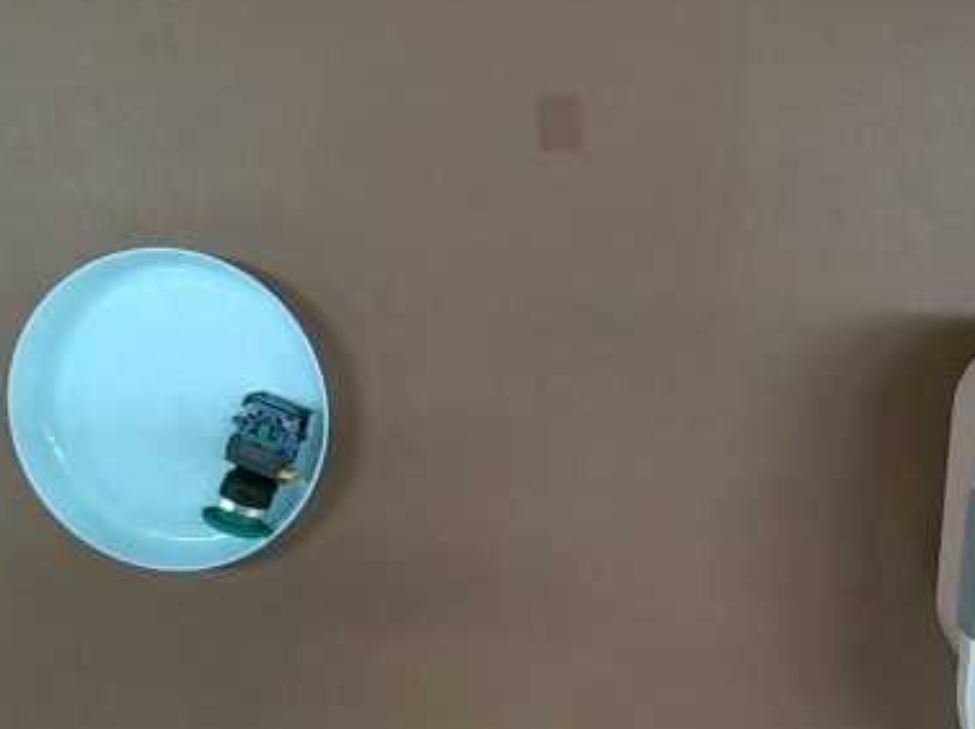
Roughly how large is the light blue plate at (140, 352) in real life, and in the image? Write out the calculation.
Physical span ≈ 18.4 cm
Edge pixels: (168, 249), (168, 570)
Apparent span = 570 - 249 = 321 px
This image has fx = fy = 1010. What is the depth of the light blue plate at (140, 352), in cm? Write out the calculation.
Distance from the camera = focal length · physical span / apparent span = 1010 · 18.4 / 321 = 57.9 cm
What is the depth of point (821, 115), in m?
0.548
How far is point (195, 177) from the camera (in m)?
0.565
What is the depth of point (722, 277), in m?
0.563
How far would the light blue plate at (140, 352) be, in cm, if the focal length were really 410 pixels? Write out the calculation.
Distance from the camera = focal length · physical span / apparent span = 410 · 18.4 / 321 = 23.5 cm
